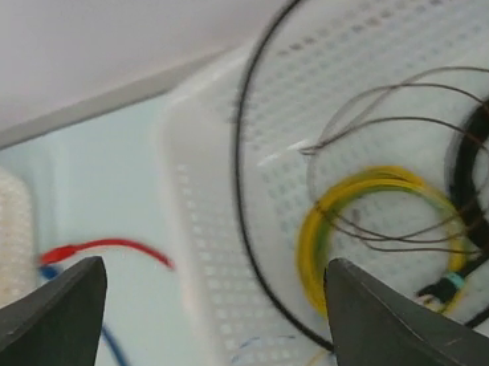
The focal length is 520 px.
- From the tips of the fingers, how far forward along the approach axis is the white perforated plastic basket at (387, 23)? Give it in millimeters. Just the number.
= 250
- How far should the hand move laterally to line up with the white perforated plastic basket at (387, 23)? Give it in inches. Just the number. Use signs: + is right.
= 4.7
